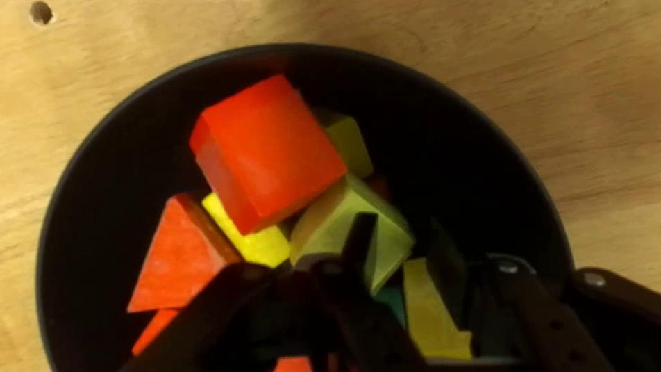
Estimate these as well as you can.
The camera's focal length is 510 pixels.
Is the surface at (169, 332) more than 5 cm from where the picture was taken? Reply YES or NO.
YES
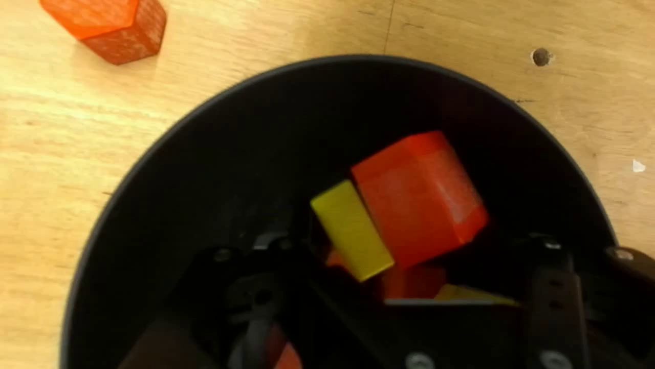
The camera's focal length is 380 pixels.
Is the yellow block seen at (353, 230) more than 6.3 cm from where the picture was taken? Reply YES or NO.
YES
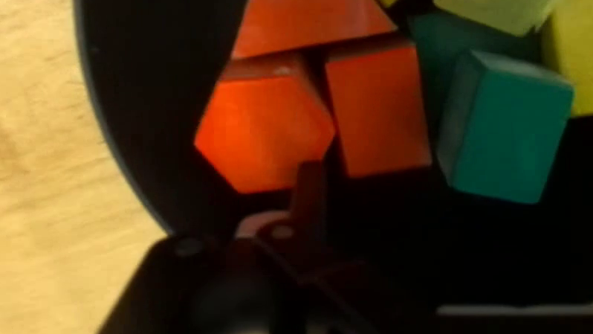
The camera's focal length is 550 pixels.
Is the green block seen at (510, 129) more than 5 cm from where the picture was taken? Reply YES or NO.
YES
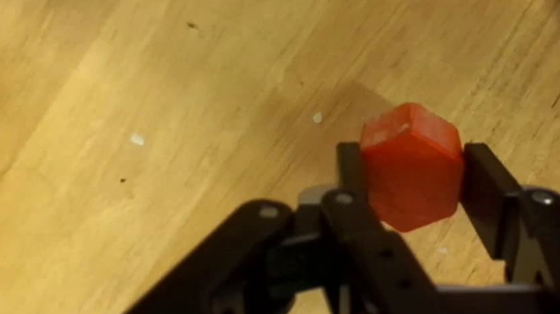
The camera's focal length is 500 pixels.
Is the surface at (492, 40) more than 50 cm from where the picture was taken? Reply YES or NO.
NO
